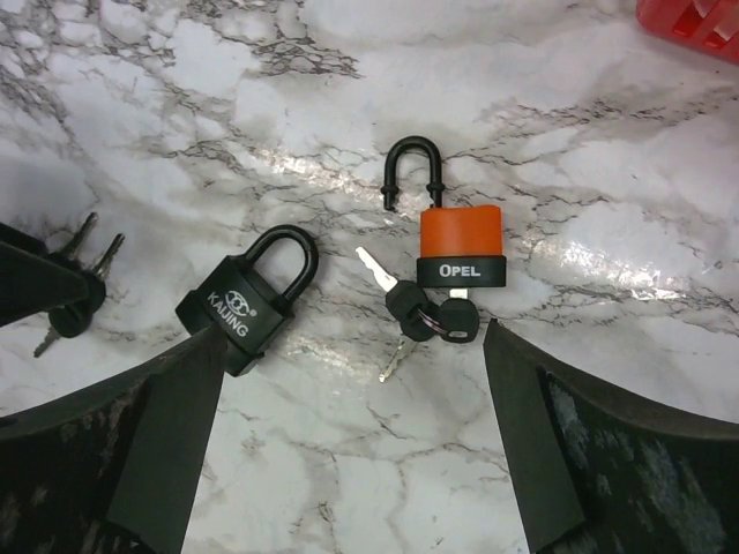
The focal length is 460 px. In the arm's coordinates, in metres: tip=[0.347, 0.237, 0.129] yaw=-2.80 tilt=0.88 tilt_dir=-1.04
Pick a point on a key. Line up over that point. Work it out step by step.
Key: at (407, 345)
Where the gripper would land: (404, 312)
Offset right in the picture ≈ -0.001 m
Offset up in the picture ≈ -0.020 m
Picture right, in the arm's axes = (cos(yaw), sin(yaw)) = (cos(-2.80), sin(-2.80)) = (-0.942, -0.335)
Picture up, in the arm's axes = (-sin(yaw), cos(yaw)) = (0.335, -0.942)
Move = offset right · picture right + offset up · picture up = -0.001 · (-0.942, -0.335) + (-0.020) · (0.335, -0.942) = (-0.006, 0.019) m
Goal = tip + move = (0.347, 0.237) + (-0.006, 0.019) = (0.341, 0.256) m
Distance to move = √((-0.006)² + 0.019²) = 0.01992 m
Lined up already (within 0.02 m)? 0.01992 < 0.02, so yes
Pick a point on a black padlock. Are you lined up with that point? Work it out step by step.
Black padlock: at (234, 299)
Where the gripper would land: (404, 312)
Offset right in the picture ≈ -0.094 m
Offset up in the picture ≈ 0.008 m
Picture right, in the arm's axes = (cos(yaw), sin(yaw)) = (cos(-2.80), sin(-2.80)) = (-0.942, -0.335)
Picture up, in the arm's axes = (-sin(yaw), cos(yaw)) = (0.335, -0.942)
Move = offset right · picture right + offset up · picture up = -0.094 · (-0.942, -0.335) + 0.008 · (0.335, -0.942) = (0.091, 0.024) m
Goal = tip + move = (0.347, 0.237) + (0.091, 0.024) = (0.438, 0.261) m
Distance to move = √(0.091² + 0.024²) = 0.094 m
Lined up (within 0.02 m)? 0.094 ≥ 0.02, so no
